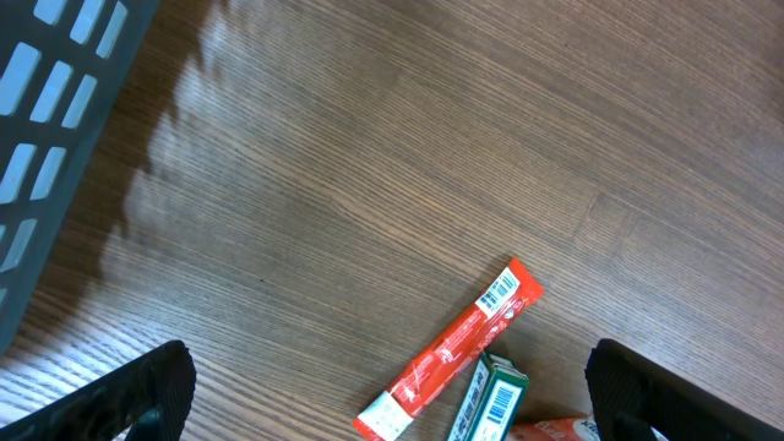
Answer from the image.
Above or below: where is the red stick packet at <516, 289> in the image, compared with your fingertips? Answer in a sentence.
The red stick packet at <516, 289> appears above the fingertips in the image.
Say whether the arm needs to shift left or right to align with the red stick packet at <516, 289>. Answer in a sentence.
To center on the red stick packet at <516, 289>, the arm must translate right.
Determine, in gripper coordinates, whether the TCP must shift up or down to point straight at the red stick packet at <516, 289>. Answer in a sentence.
In the tool frame, the vertical direction toward the red stick packet at <516, 289> is down.
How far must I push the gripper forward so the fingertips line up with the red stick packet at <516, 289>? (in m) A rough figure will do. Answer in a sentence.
Measured along the approach axis, the fingertips are short of the red stick packet at <516, 289> by 0.15 metres.
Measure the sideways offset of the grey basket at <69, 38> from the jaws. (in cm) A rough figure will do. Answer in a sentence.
The sideways correction needed to align the end effector with the grey basket at <69, 38> is 13 centimetres left.
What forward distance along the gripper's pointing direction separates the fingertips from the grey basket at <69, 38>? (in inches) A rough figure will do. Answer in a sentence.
Ignoring sideways offset, the grey basket at <69, 38> is ahead of the fingertips along the gripper's axis by 4 inches.
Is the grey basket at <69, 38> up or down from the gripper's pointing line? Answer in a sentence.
To aim directly at the grey basket at <69, 38>, the end effector must shift, in its own frame, up.
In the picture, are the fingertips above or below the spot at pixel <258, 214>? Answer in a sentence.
The fingertips appear below the spot at pixel <258, 214> in the picture.
